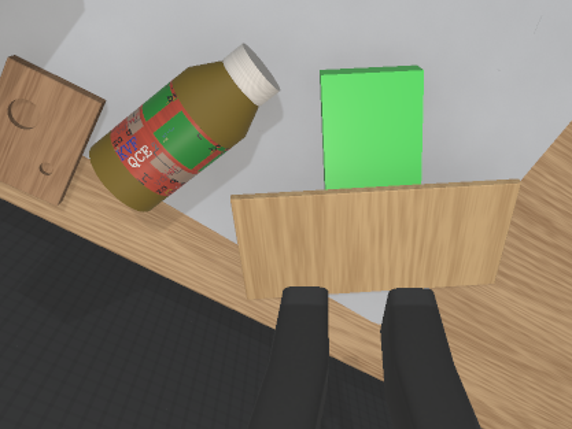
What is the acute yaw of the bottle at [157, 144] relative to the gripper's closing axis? 39°.
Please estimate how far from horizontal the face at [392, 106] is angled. 0°.
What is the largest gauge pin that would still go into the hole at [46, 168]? 0.3 inches.
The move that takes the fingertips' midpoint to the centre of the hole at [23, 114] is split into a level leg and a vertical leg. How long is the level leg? 6.2 inches.
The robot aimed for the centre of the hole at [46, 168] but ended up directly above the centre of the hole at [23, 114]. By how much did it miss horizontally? 1.2 inches.
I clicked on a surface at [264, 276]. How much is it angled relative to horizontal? 19°.
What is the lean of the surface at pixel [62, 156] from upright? 90°.
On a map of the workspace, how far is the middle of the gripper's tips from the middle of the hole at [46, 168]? 6.1 inches.
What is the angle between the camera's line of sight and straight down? 23°.
